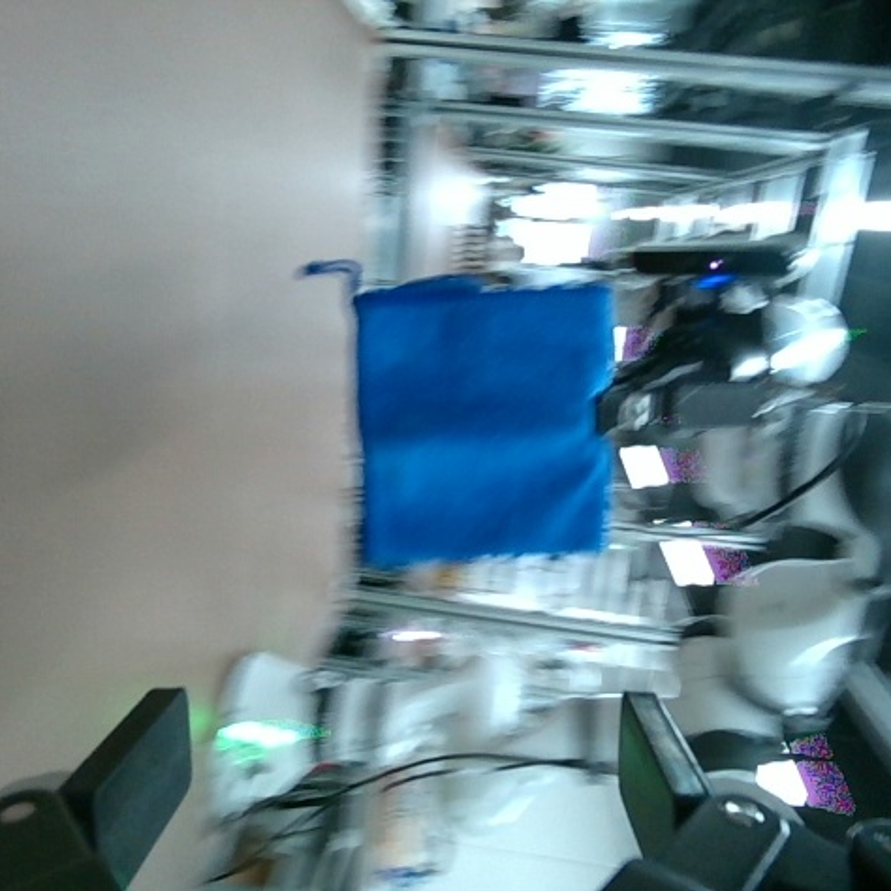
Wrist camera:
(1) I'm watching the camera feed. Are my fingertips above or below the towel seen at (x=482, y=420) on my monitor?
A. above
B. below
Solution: B
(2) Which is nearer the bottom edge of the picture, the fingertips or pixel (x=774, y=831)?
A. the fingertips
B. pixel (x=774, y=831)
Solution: B
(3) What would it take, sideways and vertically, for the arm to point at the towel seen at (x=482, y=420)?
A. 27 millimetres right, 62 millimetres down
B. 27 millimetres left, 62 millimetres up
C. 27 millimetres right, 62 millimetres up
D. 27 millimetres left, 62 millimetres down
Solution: C
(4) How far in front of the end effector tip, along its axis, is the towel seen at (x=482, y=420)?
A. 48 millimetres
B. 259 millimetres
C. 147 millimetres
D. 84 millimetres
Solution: B
